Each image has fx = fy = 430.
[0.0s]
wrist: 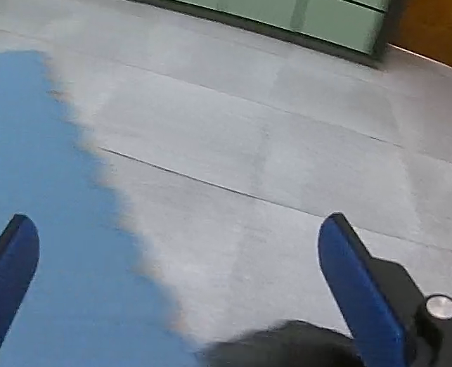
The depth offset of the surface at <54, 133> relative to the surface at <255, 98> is -121 cm.
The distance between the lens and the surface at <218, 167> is 117 cm.
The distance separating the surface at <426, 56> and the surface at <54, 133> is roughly 265 cm.
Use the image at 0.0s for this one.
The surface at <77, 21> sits 171 cm from the camera.
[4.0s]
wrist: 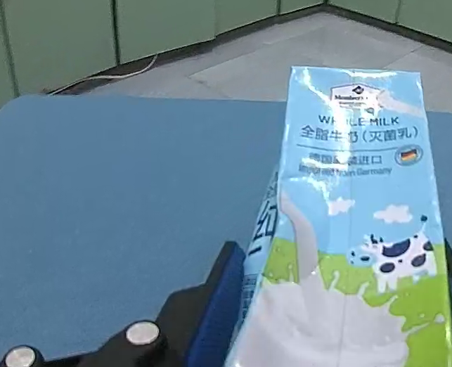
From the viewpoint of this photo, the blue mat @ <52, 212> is 32 cm away.
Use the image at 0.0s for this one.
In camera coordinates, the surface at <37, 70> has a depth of 35 cm.
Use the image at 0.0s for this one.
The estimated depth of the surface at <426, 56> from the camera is 243 cm.
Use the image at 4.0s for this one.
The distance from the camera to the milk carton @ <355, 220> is 11 cm.
